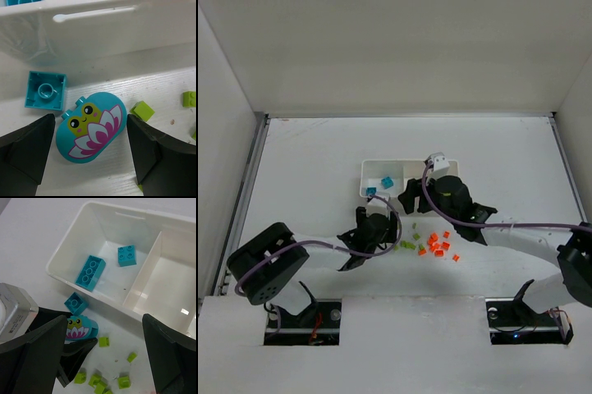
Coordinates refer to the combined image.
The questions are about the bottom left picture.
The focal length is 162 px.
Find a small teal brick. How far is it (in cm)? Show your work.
Location: (126, 255)
Opposite edges: (125, 246), (128, 266)
Size in pixels = √((128 − 125)² + (266 − 246)²) = 20 px
True size ≈ 3.6 cm
Distance from the camera = focal length × true size / size in pixels = 162 × 3.6 / 20 = 29.2 cm
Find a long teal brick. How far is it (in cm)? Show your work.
Location: (90, 272)
Opposite edges: (82, 268), (100, 277)
Size in pixels = √((100 − 82)² + (277 − 268)²) = 20 px
True size ≈ 3.8 cm
Distance from the camera = focal length × true size / size in pixels = 162 × 3.8 / 20 = 30.8 cm
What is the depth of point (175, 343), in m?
0.079
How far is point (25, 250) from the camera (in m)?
0.414
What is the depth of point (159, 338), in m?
0.099
